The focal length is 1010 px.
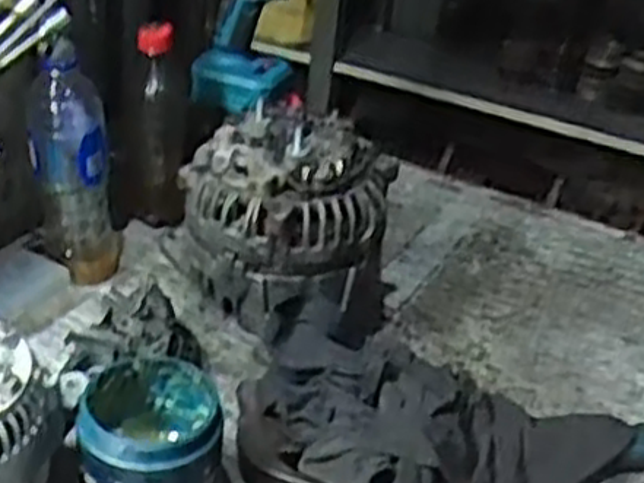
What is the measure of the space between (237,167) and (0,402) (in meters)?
0.291

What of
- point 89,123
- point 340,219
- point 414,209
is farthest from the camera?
point 414,209

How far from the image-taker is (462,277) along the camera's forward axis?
958 millimetres

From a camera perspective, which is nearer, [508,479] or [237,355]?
[508,479]

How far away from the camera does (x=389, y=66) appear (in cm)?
180.3

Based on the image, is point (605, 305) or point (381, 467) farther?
point (605, 305)

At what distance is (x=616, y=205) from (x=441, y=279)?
895 millimetres

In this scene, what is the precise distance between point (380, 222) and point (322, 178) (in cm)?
6.2

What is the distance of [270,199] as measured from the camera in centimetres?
74.1

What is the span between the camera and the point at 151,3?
0.986m

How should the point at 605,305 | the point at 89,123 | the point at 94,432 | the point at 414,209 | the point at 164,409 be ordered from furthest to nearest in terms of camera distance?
1. the point at 414,209
2. the point at 605,305
3. the point at 89,123
4. the point at 164,409
5. the point at 94,432

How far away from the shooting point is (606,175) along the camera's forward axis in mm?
1805

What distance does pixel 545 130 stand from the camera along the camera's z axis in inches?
68.75

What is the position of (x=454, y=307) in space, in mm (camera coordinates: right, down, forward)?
(116, 59, 917)

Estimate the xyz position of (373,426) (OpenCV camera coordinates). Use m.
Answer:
(0.034, 0.124, 0.677)

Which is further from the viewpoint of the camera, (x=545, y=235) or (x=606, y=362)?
(x=545, y=235)

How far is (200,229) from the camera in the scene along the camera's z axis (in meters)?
0.774

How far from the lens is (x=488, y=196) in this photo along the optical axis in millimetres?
1074

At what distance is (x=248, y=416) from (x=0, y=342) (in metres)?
0.202

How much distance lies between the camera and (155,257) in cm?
91.5

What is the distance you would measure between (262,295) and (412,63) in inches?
43.81

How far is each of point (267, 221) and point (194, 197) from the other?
6.5 centimetres

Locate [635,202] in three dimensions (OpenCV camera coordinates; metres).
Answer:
(0.526, -0.062, 1.807)
